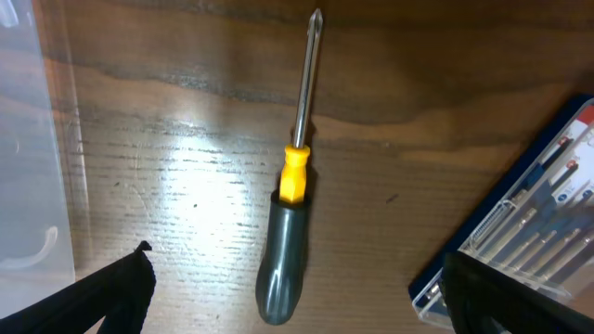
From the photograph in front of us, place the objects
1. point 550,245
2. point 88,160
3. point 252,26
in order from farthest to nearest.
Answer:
1. point 550,245
2. point 88,160
3. point 252,26

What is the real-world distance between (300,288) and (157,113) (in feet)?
0.356

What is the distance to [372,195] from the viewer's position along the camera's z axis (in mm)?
146

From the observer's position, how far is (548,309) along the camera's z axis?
0.061 metres

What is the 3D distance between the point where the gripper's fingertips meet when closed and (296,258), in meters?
0.048

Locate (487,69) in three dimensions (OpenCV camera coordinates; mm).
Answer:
(79, -39, 122)

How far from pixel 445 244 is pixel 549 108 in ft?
0.264

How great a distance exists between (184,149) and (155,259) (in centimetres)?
6.8

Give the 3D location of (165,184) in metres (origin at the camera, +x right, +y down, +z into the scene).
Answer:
(-0.060, 0.009, 0.140)

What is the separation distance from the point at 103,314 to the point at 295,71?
3.92 inches

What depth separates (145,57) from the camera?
0.115 m

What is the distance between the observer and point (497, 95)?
4.97 inches

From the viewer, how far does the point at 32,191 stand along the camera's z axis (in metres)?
0.136

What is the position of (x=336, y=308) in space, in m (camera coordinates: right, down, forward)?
(0.025, 0.086, 0.181)

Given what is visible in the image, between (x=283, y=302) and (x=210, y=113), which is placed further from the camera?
(x=283, y=302)

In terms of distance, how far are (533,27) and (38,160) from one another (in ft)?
0.692

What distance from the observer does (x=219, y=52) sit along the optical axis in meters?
0.115

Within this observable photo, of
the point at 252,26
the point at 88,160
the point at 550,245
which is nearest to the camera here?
the point at 252,26

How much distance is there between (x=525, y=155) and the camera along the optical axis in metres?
0.138

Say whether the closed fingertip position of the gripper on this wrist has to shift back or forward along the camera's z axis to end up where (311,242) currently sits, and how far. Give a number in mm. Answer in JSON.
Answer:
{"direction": "forward", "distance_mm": 63}

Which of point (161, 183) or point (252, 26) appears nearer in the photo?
point (252, 26)

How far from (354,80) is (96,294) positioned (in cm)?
10.9

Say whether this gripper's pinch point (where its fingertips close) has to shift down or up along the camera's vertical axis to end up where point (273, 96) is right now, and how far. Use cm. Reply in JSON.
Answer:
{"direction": "up", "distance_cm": 6.3}

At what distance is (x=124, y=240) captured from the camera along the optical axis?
0.504 feet

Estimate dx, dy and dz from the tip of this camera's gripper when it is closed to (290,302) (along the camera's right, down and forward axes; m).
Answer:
(-0.001, 0.034, 0.056)

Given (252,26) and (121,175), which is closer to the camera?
(252,26)

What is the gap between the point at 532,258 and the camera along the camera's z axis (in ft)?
0.552
